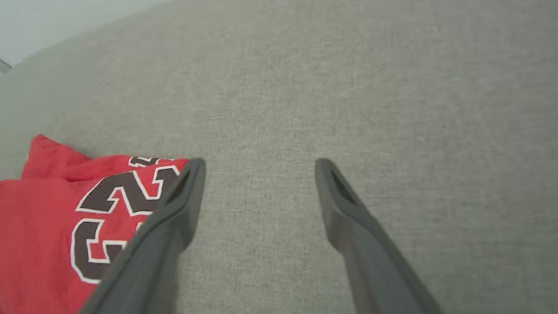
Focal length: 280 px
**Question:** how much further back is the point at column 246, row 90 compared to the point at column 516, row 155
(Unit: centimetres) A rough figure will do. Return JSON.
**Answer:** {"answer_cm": 8}

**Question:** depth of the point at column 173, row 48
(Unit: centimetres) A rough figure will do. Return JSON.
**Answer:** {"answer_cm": 32}

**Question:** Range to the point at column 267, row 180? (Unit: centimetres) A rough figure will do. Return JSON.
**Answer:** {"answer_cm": 20}

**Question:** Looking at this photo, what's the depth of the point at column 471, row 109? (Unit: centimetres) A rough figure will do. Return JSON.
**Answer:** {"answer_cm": 18}

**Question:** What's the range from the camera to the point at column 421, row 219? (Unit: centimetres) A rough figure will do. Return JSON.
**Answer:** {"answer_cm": 16}

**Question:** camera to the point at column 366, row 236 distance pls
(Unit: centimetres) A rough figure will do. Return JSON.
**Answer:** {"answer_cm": 8}

